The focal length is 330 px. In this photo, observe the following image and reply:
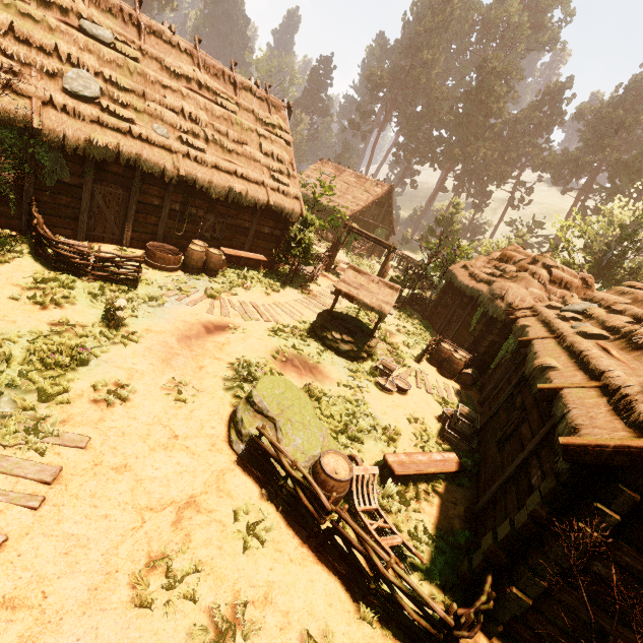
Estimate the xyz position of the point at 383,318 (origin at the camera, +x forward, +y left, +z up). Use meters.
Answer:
(10.97, -2.10, 0.10)

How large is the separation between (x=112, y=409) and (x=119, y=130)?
381 inches

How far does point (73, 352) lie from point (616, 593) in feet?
31.4

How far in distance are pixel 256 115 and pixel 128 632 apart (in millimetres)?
18006

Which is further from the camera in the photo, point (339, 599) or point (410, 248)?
point (410, 248)

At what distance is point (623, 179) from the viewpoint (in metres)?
43.6

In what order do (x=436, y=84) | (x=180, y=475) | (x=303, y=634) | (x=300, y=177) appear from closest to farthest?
1. (x=303, y=634)
2. (x=180, y=475)
3. (x=300, y=177)
4. (x=436, y=84)

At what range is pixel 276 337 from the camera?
10.9 meters

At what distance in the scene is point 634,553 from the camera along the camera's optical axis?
4294 millimetres

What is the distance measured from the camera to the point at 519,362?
1081 cm

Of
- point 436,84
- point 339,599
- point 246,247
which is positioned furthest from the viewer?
point 436,84

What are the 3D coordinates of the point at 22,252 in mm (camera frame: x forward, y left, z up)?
(9388, 8603, 1986)

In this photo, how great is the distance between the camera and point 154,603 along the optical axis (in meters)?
4.00

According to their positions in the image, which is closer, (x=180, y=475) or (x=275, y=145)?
(x=180, y=475)

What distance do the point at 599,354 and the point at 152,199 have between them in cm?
1446

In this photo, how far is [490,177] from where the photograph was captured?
55.0 meters

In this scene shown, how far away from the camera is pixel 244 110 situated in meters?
15.2

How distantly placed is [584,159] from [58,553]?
6430 centimetres

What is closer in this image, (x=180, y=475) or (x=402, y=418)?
(x=180, y=475)

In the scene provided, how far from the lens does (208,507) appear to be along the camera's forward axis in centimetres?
521

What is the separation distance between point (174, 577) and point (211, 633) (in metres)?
0.80

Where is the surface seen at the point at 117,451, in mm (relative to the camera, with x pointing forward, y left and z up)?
(5553, 3485, -2223)

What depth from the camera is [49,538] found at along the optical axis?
13.8 ft
